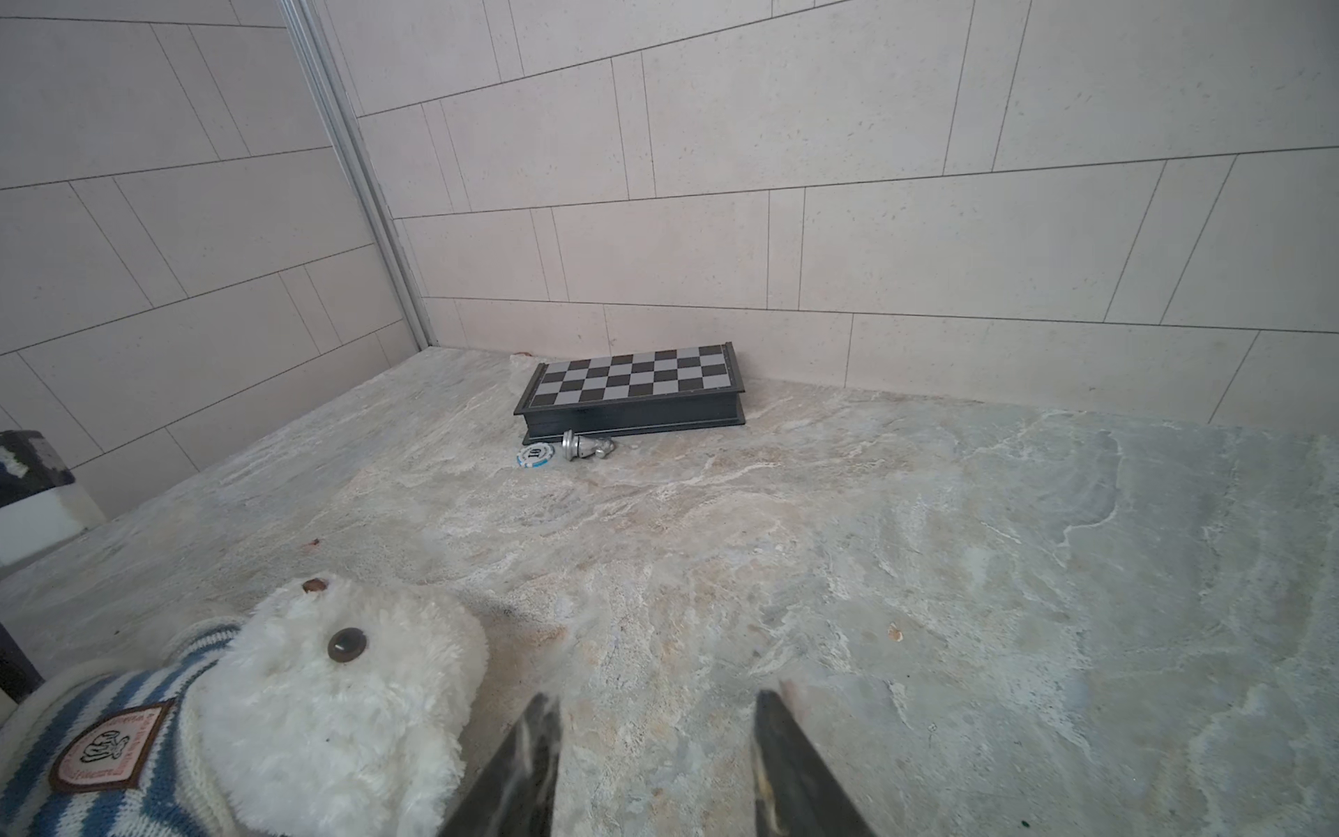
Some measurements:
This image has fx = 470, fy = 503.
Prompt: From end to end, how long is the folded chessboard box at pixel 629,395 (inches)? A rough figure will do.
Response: about 10 inches

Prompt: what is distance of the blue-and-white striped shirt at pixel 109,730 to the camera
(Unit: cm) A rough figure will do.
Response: about 21 centimetres

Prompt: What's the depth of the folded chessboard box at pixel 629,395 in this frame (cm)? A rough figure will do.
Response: about 51 centimetres

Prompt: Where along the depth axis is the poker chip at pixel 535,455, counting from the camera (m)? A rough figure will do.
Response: about 0.51 metres

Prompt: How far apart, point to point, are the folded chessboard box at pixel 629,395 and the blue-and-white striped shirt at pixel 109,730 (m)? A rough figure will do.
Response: about 0.41 metres

